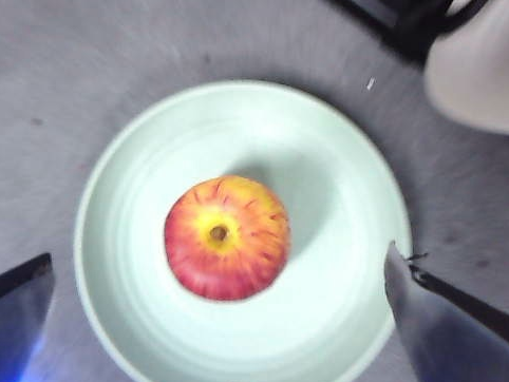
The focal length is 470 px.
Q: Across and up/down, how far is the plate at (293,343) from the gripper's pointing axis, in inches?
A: The sideways and vertical offset from the gripper's axis to the plate at (293,343) is 1.7 in to the right and 5.2 in down.
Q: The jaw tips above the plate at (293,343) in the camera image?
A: Yes.
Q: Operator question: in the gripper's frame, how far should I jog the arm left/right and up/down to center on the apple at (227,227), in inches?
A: You'd move 0.1 in to the right and 1.6 in down.
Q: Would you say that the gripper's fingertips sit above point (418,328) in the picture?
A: Yes.
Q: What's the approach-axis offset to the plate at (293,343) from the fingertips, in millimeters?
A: 124 mm ahead.
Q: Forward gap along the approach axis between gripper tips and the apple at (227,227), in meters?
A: Looks like 0.101 m.
